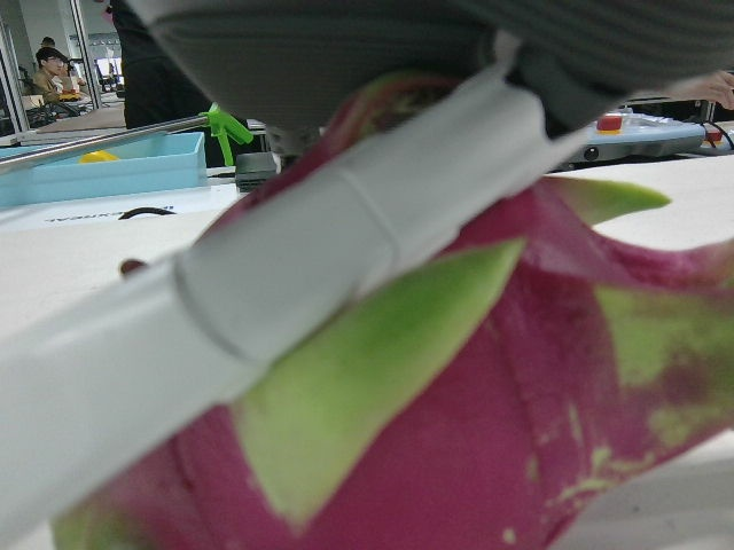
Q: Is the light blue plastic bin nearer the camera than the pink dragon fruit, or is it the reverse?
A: pink dragon fruit
